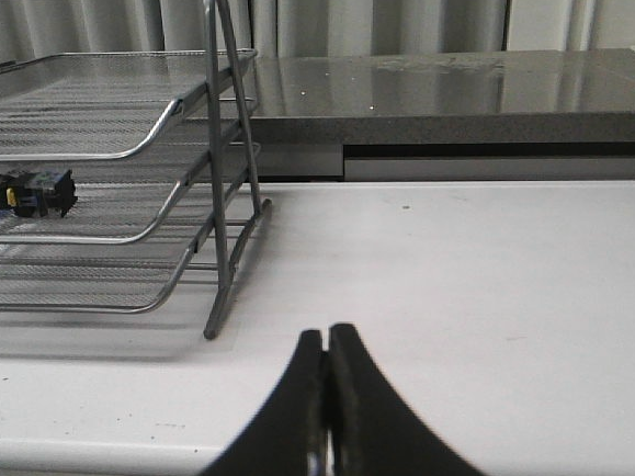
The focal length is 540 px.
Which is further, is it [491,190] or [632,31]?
[632,31]

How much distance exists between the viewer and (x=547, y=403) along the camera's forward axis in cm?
36.7

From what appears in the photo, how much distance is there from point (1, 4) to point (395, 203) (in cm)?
124.5

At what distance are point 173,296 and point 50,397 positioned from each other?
0.14 meters

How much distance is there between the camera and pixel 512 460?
0.33m

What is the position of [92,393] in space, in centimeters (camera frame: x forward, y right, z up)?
(39.5, -16.1, -11.1)

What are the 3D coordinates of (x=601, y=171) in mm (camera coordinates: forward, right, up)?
(717, 377, 88)

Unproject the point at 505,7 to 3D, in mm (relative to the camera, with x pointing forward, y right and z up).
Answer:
(1211, 424, 522)

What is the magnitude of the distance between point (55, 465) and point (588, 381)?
14.22 inches

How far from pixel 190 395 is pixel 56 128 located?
10.40 inches

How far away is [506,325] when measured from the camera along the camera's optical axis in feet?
1.47

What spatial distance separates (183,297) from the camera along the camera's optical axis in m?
0.50

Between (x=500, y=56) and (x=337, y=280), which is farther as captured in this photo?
(x=500, y=56)

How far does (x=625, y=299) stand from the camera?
47.3 cm

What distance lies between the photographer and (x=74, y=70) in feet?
2.21

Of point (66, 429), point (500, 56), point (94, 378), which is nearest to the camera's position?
point (66, 429)

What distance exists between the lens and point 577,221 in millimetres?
613

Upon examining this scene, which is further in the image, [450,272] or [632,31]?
[632,31]

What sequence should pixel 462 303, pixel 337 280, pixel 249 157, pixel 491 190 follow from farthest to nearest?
1. pixel 491 190
2. pixel 249 157
3. pixel 337 280
4. pixel 462 303

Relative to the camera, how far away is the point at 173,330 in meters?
0.46

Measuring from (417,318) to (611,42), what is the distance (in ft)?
3.52

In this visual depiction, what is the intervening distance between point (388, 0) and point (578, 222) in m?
0.85

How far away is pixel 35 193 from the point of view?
0.42 meters
